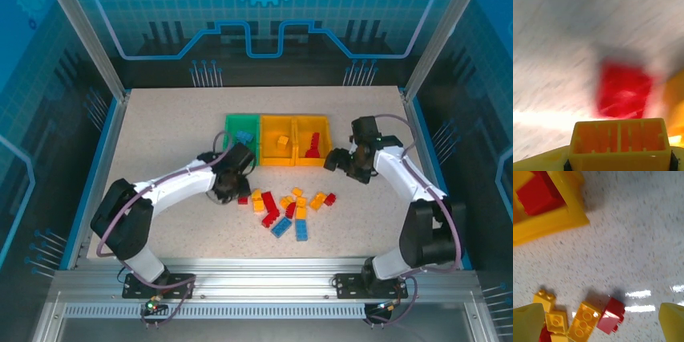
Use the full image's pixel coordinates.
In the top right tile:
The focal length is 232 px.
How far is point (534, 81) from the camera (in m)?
0.138
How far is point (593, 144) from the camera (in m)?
0.085
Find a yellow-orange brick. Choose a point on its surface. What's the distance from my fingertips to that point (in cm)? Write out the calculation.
Where the fingertips would meet: at (621, 157), depth ≈ 9.3 cm
Yellow-orange brick: at (620, 152), depth ≈ 7.6 cm
Forward = object depth - fingertip depth = 7.6 - 9.3 = -1.7 cm
Right of the fingertips ≈ -0.1 cm
Down from the fingertips ≈ -0.8 cm
Distance = √(forward² + right² + down²) = √((-1.7)² + (-0.1)² + (-0.8)²) = 1.9 cm
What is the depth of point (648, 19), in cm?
13.9
